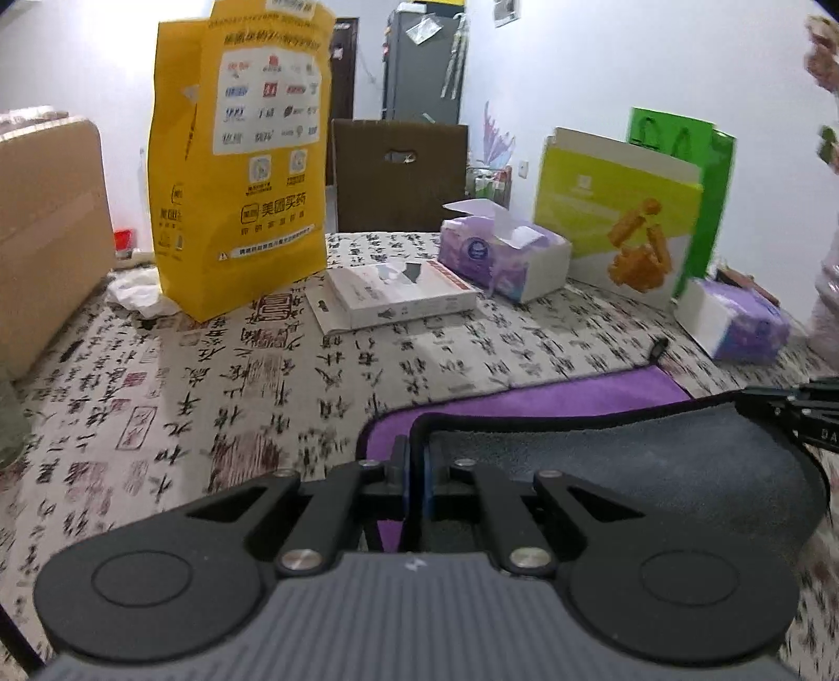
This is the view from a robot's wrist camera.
Depth comparison between the yellow bag and the white box seen at (388, 292): which is farther?
Answer: The white box.
Check the length of the tissue pack seen at (517, 259). No need to be exact.
Answer: Approx. 16 centimetres.
From the white box seen at (388, 292), how far is the yellow bag seen at (243, 79)? No need to be exact.
Answer: Approx. 24 centimetres.
